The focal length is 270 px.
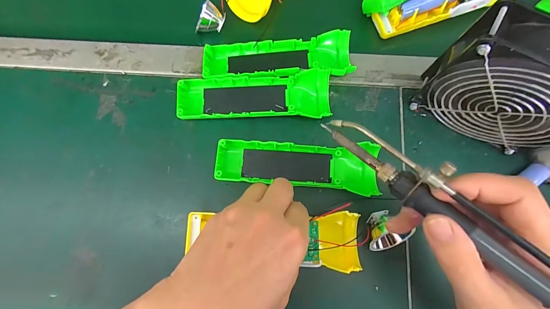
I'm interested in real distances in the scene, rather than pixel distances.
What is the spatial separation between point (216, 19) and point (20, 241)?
0.31 meters

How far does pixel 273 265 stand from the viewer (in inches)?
6.35

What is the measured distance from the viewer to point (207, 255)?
0.17 m

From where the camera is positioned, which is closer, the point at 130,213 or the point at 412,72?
the point at 130,213

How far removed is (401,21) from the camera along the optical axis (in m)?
0.31

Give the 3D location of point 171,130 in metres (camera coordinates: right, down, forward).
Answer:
(-0.114, -0.027, 0.298)

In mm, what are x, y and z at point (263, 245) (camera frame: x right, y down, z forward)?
(-7, 56, 164)

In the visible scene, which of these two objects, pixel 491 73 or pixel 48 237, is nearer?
pixel 491 73

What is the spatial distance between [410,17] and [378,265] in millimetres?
276

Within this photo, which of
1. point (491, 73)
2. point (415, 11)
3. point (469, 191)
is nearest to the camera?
point (469, 191)

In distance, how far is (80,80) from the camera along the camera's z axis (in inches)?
12.26

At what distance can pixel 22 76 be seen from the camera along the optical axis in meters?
0.31

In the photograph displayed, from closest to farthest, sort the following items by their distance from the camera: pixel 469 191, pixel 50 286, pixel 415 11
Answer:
pixel 469 191 → pixel 50 286 → pixel 415 11

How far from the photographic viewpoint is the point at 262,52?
0.31 meters

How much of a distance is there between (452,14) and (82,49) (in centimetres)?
43.4

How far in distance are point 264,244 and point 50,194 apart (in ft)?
0.85

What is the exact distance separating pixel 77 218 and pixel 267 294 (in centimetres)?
23.3

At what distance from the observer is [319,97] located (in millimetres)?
297

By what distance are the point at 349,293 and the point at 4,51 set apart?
1.559 ft

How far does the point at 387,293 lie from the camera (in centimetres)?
25.9

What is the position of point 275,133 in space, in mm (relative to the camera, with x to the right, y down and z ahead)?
(1, -23, 299)

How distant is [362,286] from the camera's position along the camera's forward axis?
0.855ft

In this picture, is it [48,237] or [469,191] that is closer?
[469,191]
